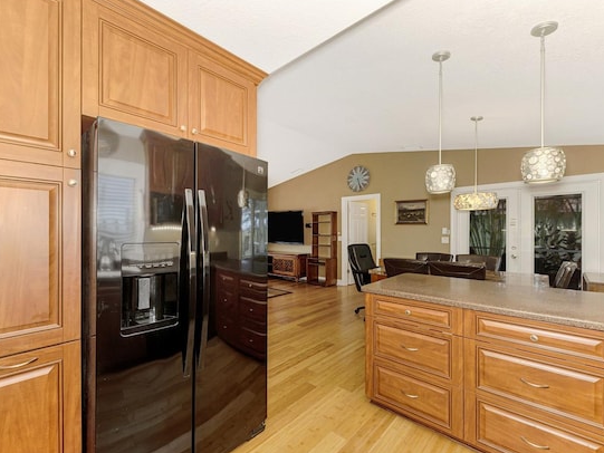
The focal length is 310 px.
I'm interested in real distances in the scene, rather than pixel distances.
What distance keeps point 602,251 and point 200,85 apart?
5205 millimetres

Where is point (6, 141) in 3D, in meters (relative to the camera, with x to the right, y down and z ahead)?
(-1.05, -0.30, 1.10)

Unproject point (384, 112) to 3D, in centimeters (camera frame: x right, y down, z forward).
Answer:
(90, -125, 345)

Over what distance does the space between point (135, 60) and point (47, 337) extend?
1242 mm

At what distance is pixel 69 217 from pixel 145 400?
0.84 meters

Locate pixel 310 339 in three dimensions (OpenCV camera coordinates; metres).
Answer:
(0.10, 1.29, 3.58)

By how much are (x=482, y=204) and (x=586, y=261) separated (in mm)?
1878

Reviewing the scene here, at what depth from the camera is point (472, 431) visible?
5.88 ft

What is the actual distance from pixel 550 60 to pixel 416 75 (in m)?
0.84

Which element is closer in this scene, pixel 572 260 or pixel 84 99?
pixel 84 99

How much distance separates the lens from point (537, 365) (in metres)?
1.60

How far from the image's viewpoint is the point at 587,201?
13.9 ft

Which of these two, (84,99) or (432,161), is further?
(432,161)

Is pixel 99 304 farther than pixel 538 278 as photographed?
No

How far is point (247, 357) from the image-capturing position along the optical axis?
1.79 m

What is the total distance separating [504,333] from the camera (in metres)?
1.69

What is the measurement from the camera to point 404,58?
2233 mm

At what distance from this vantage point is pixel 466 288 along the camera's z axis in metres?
2.19

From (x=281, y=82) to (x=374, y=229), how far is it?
5.51 metres

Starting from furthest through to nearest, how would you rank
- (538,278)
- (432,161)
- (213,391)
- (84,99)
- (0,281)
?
(432,161) > (538,278) > (213,391) > (84,99) > (0,281)

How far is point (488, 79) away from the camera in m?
2.46

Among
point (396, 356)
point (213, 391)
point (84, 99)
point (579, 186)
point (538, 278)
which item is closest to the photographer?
point (84, 99)

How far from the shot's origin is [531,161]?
1.97m
